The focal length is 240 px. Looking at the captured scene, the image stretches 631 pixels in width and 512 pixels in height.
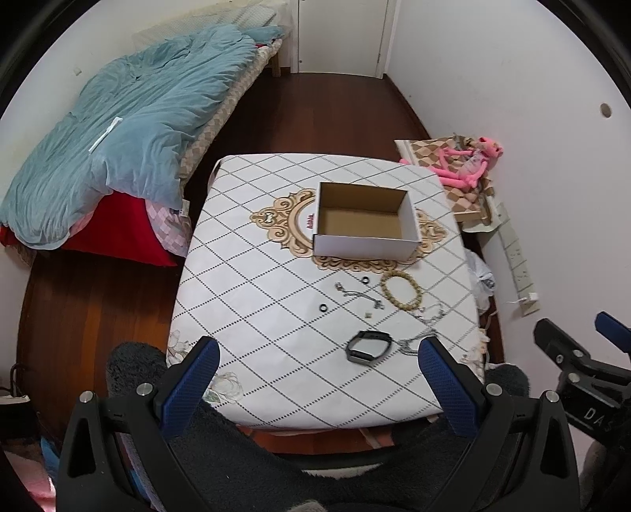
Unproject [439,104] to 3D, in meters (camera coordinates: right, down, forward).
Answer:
(0.737, -0.985, 1.072)

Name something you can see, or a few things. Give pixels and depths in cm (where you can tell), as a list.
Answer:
- bead bracelet [402,289]
- box [364,220]: 47.5 cm
- table [252,299]: 39.7 cm
- black band [368,345]
- thin chain [359,294]

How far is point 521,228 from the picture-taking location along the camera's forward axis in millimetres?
633

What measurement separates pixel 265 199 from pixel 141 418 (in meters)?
0.488

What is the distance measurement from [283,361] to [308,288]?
13.0cm

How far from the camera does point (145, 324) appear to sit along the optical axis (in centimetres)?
79.9

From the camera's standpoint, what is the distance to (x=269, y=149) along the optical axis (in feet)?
4.051

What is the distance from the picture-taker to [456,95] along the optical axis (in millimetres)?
875

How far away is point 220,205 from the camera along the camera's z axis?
48.4cm

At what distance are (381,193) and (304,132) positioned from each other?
1131mm

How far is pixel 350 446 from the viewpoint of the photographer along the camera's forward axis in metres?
0.643

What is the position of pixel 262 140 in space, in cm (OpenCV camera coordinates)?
(-32.5, -76.2, 127.6)

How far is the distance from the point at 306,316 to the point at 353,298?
8.5cm

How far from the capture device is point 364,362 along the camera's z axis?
35.8cm

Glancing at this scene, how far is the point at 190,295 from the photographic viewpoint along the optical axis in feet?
1.290

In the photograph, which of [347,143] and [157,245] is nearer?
[157,245]

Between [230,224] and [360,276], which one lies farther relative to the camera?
[230,224]

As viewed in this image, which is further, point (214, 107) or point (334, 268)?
point (214, 107)
